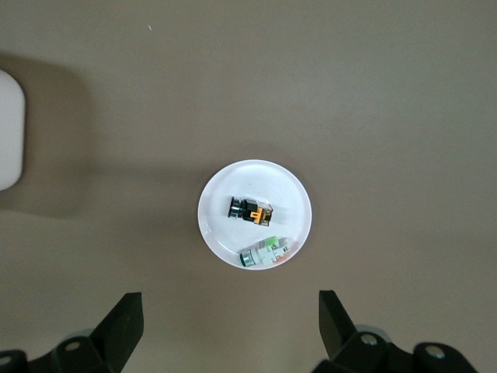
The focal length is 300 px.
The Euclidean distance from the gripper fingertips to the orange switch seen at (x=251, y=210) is 30.2 centimetres.
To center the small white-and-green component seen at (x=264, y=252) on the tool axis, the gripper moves 3.6 centimetres right and 8.0 centimetres down.
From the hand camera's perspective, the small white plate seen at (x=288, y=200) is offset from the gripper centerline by 0.2 centimetres up.
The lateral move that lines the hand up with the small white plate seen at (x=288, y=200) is 7.6 centimetres right.
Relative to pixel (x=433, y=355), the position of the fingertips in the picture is higher.
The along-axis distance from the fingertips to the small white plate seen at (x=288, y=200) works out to 32.5 centimetres.
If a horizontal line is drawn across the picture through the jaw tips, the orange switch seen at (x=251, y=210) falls above it.
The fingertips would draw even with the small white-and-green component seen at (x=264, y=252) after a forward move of 30.6 centimetres.
